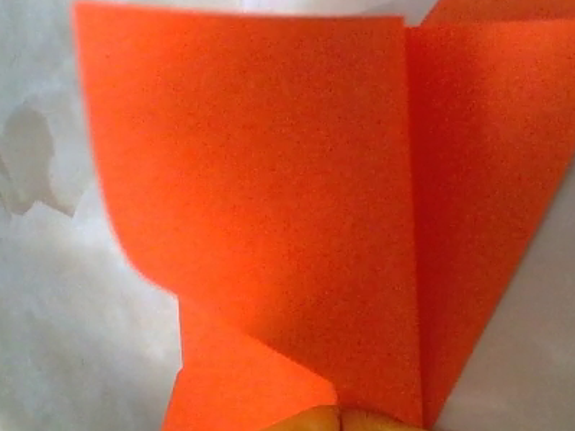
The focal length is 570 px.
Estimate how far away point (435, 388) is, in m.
0.080
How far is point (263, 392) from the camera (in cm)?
10.2
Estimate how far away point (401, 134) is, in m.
0.071
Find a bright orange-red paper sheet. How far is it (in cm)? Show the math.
Location: (335, 185)
Opposite edges: (354, 17), (432, 421)
Size in pixels = √((432 − 354)² + (421 − 17)²) = 411 px
True size ≈ 5.6 cm
Depth = focal length × true size / size in pixels = 570 × 5.6 / 411 = 7.8 cm
